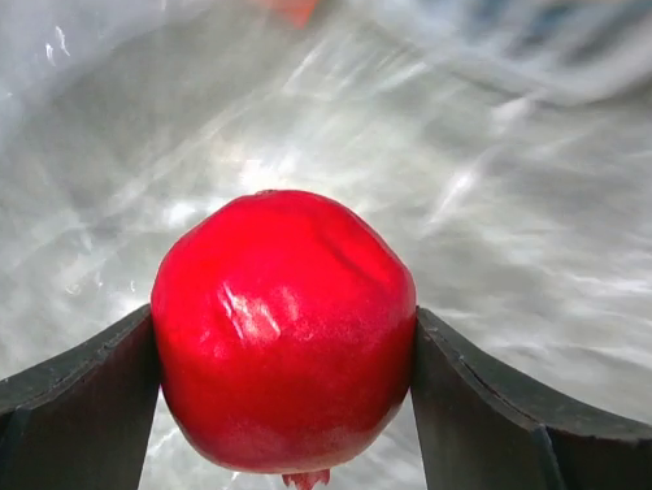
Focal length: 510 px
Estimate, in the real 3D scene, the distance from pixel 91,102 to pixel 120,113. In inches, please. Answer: approx. 0.8 in
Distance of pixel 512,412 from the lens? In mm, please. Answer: approx. 75 mm
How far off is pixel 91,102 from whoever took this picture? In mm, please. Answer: approx. 290 mm
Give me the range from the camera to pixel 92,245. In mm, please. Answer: approx. 281 mm
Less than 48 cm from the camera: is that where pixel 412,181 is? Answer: yes
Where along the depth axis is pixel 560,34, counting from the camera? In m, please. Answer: approx. 0.215 m
